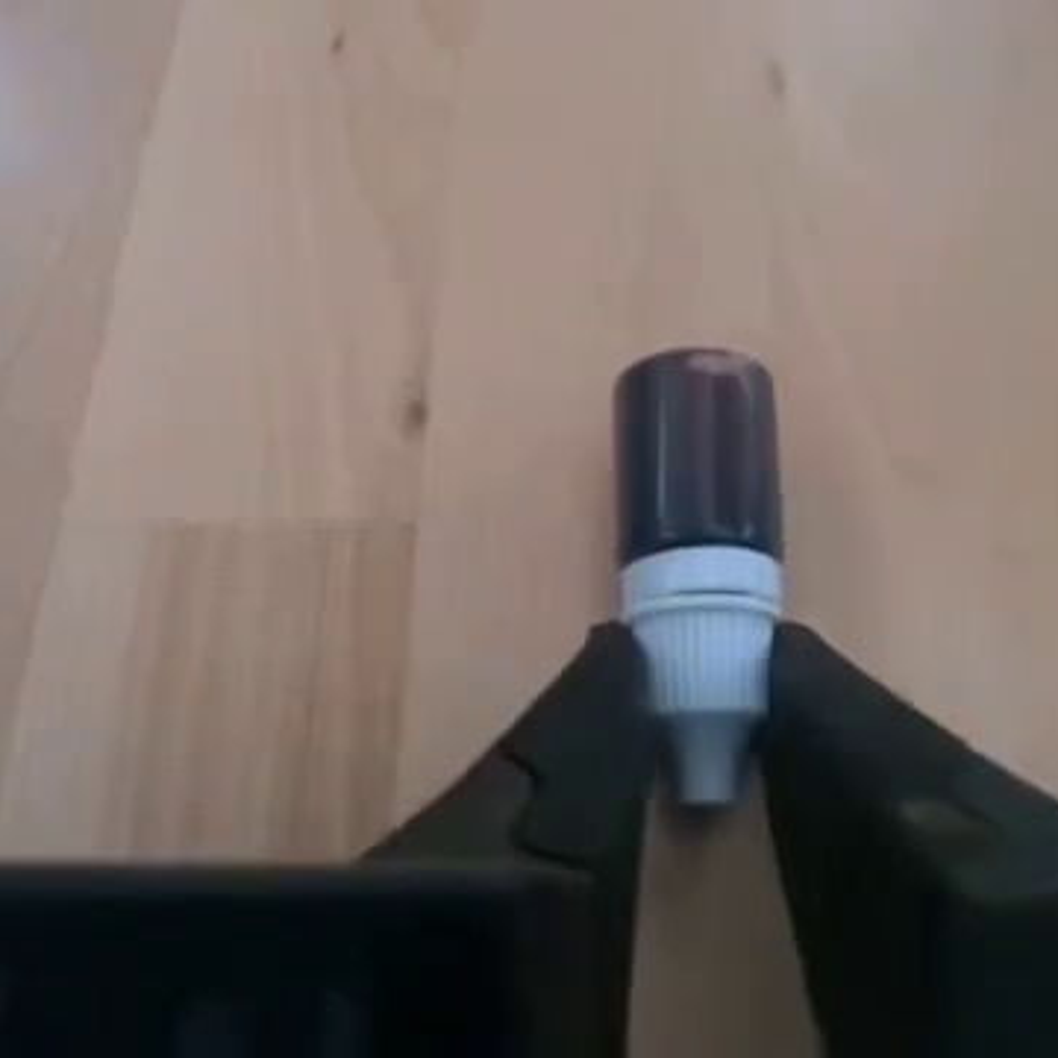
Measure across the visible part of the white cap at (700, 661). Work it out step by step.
Real size ~ 2.6 cm
Edges: (700, 548), (700, 803)
Size in the image = 803 - 548 = 255 px
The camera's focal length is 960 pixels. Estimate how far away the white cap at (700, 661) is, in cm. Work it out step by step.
Distance from the camera = focal length * real size / size in the image = 960 * 2.6 / 255 = 9.8 cm
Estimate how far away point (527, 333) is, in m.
0.130
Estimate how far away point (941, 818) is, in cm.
6.6
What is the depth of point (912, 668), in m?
0.110
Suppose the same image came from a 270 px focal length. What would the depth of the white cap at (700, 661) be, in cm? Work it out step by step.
Distance from the camera = focal length * real size / size in the image = 270 * 2.6 / 255 = 2.8 cm
